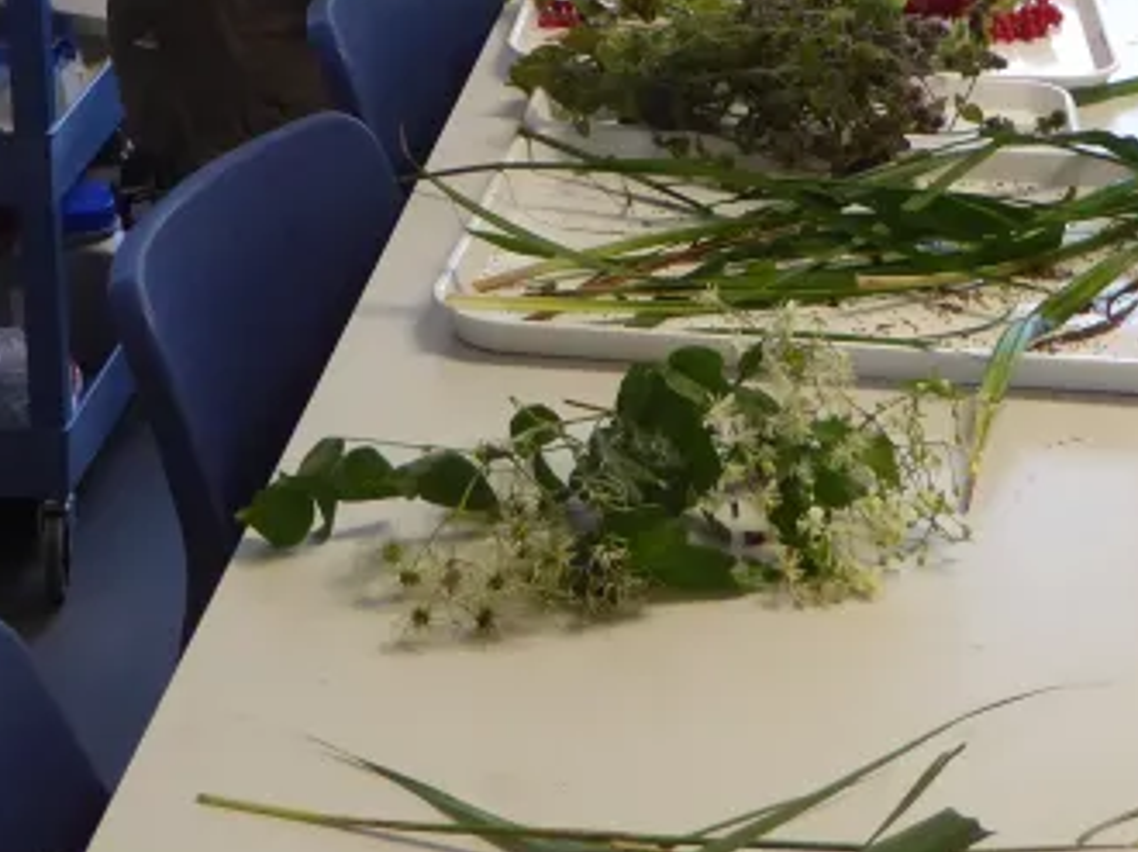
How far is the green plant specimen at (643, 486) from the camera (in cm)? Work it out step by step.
Edge pixels: (240, 522), (961, 446)
True size ≈ 39.7 cm
Apparent size = √((961 - 240)² + (522 - 446)²) = 725 px
Focal length ≈ 2250 px
Distance from the camera = focal length × true size / apparent size = 2250 × 39.7 / 725 = 123.2 cm
